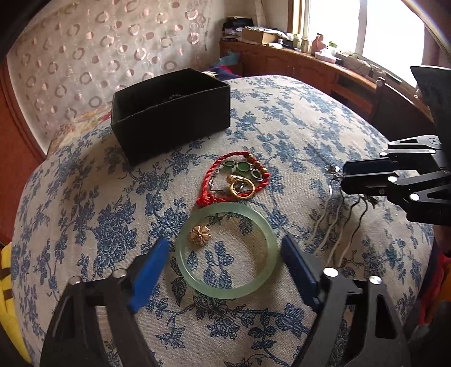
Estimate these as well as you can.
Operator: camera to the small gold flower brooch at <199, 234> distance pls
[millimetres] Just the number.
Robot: 122
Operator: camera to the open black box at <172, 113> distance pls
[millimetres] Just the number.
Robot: 152
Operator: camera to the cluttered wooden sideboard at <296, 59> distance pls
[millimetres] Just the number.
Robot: 1010
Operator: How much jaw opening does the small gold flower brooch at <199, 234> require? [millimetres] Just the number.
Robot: 15
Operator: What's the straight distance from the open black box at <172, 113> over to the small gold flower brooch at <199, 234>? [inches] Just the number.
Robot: 4.6
